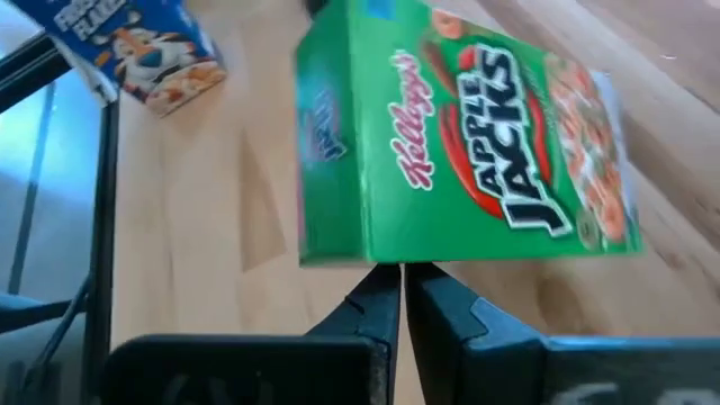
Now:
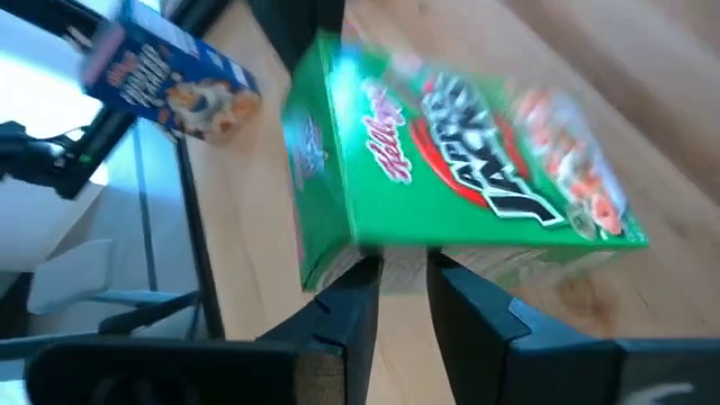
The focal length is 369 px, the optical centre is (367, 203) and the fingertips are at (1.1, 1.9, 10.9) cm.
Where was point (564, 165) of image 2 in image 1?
[585, 163]
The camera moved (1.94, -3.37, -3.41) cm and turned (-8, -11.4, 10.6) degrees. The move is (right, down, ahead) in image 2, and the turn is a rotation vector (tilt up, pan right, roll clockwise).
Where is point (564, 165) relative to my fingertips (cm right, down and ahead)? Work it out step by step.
Same point in image 1: (585, 163)
Lens distortion: small
Without the rotation = (585, 163) rotated by (8, 11.4, -10.6) degrees = (690, 43)
Disparity in x = 690 - 564 = 126 px
Pixels from centre = 690 - 367 = 323 px
Depth = (focal length * move right - pixels from centre * move ahead) / disparity = (369 * 1.94 - 323 * (-3.41)) / 126 = (715.86 - (-1101.43)) / 126 = 1817.29 / 126 = 14.4 cm
Right of the camera = (x - centre x) * depth / focal length = (564 - 367) * 14.4 / 369 = 7.7 cm
Down from the camera = (y - centre y) * depth / focal length = (165 - 203) * 14.4 / 369 = -1.5 cm
Offset = (right, down, depth) - fingertips = (7.7, -1.5, 14.4) - (1.1, 1.9, 10.9) = (6.6, -3.4, 3.5) cm
Would closing now pinch that exact spot? no
